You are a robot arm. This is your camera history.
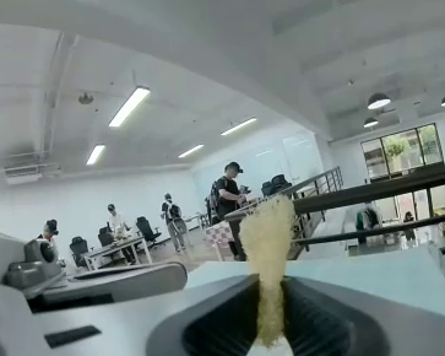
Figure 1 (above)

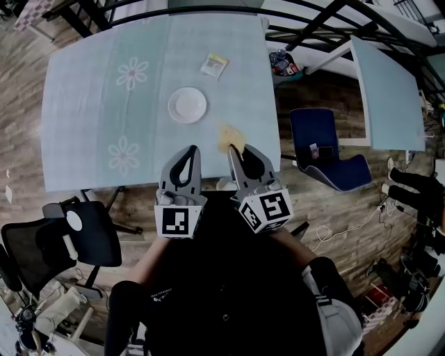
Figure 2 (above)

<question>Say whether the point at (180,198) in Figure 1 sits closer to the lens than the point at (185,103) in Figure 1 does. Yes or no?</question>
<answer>no</answer>
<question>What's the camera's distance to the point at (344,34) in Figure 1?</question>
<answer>237 cm</answer>
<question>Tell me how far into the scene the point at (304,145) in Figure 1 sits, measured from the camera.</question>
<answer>464 cm</answer>
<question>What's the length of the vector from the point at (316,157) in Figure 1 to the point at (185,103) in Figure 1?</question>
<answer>347 cm</answer>
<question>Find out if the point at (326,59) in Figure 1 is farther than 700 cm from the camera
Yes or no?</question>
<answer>no</answer>
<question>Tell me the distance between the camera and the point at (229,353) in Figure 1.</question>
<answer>7 cm</answer>
